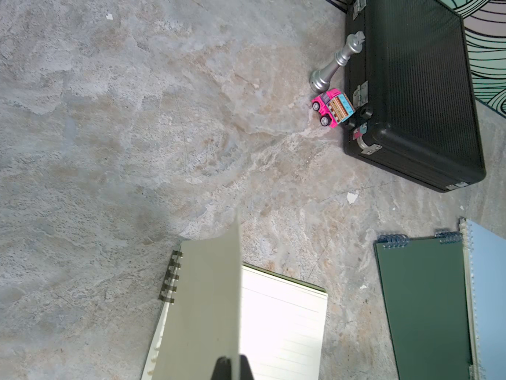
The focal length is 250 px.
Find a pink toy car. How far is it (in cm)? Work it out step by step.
Location: (332, 104)
Edge pixels: (324, 92), (341, 122)
Apparent size = √((341 − 324)² + (122 − 92)²) = 34 px
True size ≈ 4.4 cm
Distance from the camera = focal length × true size / apparent size = 250 × 4.4 / 34 = 32.4 cm
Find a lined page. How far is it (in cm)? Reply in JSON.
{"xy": [284, 309], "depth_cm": 27.3}
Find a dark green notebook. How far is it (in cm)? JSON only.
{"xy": [421, 266], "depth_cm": 35.8}
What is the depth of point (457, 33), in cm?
40.5
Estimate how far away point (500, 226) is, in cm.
45.5
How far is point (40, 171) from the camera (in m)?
0.220
